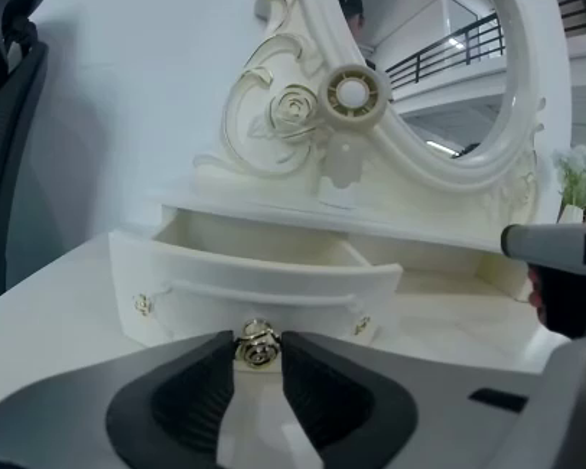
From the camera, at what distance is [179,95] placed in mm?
246

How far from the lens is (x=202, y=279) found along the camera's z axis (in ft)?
0.327

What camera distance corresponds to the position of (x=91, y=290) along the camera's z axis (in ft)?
0.474

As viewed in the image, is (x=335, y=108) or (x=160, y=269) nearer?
(x=160, y=269)

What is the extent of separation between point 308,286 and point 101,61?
429 millimetres

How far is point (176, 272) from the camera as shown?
3.83 inches

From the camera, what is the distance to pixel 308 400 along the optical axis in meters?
0.084

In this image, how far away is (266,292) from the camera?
4.32 inches

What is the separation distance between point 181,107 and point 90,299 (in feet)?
0.877

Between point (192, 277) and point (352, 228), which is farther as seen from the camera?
point (352, 228)

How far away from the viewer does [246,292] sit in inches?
4.18

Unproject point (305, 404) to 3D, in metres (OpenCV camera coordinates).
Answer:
(0.008, 0.076, 0.085)

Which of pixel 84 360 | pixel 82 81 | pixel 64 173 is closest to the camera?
pixel 84 360

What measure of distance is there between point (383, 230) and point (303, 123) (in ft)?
0.499

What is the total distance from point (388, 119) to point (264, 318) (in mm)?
284

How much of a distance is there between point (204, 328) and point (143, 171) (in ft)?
0.923

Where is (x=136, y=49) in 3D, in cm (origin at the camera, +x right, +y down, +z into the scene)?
(-22.2, -27.8, 20.8)

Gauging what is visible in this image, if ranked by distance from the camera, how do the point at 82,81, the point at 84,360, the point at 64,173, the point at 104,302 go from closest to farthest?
the point at 84,360, the point at 104,302, the point at 82,81, the point at 64,173

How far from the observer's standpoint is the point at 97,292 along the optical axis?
146 millimetres

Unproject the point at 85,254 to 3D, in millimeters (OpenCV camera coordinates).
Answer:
(-235, 27, 183)

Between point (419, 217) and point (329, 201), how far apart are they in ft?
0.678

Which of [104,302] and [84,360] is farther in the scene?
[104,302]

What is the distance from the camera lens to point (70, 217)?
0.264 metres
